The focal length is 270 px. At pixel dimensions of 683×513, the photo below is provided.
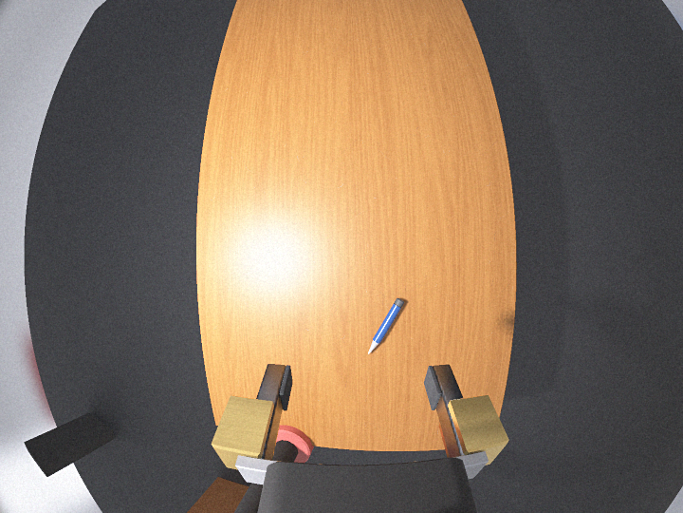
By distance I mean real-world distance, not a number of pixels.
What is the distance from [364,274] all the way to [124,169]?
1896mm

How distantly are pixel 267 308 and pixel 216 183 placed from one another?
0.24 m

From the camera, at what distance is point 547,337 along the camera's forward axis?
0.97 metres

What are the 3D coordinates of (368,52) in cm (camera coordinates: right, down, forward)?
(5.0, -37.8, 40.7)

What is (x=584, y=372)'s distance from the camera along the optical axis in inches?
36.38

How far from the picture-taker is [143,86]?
1381 mm

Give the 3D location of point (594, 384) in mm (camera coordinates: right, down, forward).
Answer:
(1373, 693, 906)

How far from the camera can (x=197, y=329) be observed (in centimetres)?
125.7

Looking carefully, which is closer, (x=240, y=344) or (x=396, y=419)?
(x=396, y=419)

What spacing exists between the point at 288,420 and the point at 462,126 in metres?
0.59

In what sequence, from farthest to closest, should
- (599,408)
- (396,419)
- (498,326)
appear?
(599,408) > (396,419) > (498,326)

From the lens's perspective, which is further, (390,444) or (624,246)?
(624,246)

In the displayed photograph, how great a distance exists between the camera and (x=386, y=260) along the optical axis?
40.3 cm

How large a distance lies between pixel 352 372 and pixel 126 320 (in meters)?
1.73

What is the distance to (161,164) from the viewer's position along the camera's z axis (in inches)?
51.60

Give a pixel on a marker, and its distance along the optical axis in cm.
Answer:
(386,323), 39.0 cm

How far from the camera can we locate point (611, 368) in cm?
88.6

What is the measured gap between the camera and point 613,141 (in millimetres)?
883
